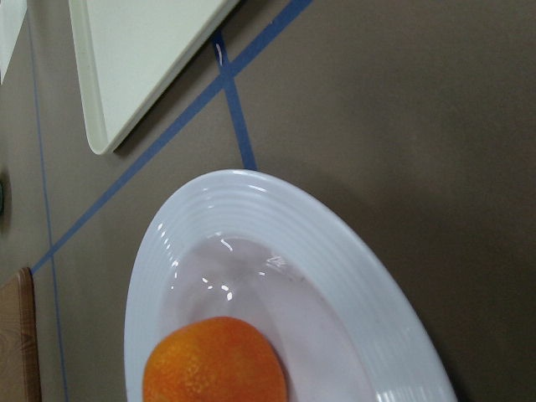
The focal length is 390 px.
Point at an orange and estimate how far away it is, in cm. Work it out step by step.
Location: (214, 359)
Edges: (148, 359), (276, 359)
Size in pixels = 276 - 148 = 128 px
True size ≈ 6.0 cm
Distance = focal length * true size / size in pixels = 390 * 6.0 / 128 = 18.3 cm
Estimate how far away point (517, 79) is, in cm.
12.7
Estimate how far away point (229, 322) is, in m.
0.197
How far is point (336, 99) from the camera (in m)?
0.180
